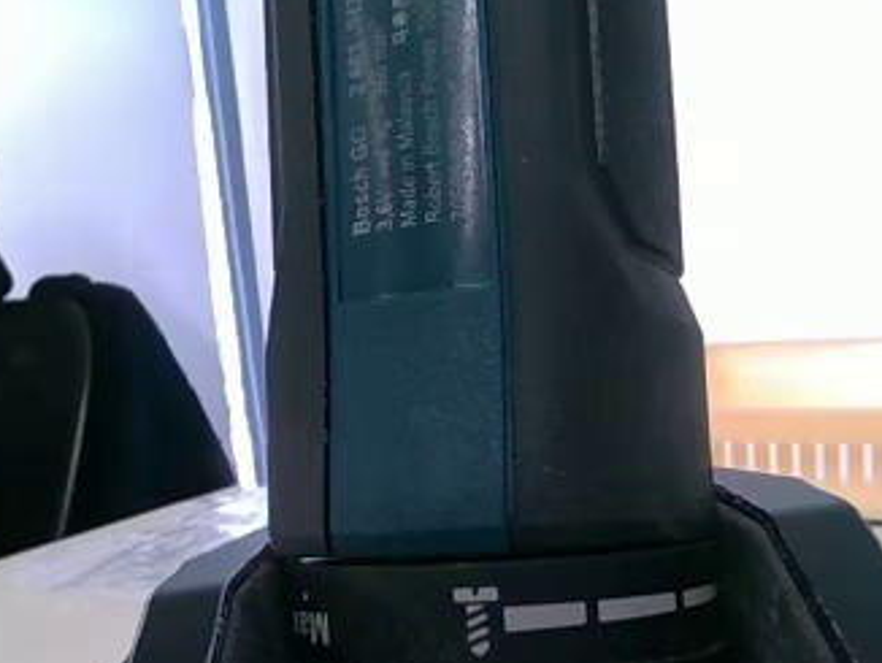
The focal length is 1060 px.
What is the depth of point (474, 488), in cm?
8.0
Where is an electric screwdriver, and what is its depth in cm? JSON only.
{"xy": [491, 466], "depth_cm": 7.9}
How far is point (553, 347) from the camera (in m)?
0.080
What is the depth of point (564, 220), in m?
0.080
